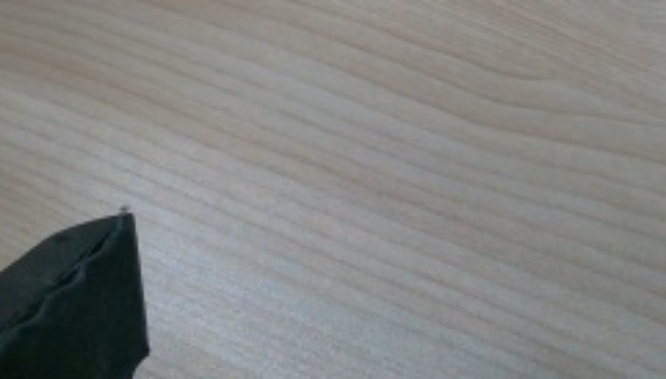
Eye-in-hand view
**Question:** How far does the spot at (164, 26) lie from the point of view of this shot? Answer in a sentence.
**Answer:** It's about 0.179m away.

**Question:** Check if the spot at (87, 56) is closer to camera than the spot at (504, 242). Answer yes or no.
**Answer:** no

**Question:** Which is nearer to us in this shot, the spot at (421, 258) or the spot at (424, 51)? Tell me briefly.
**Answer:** Going with the spot at (421, 258).

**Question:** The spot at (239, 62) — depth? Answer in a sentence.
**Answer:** The spot at (239, 62) sits about 0.172m away.

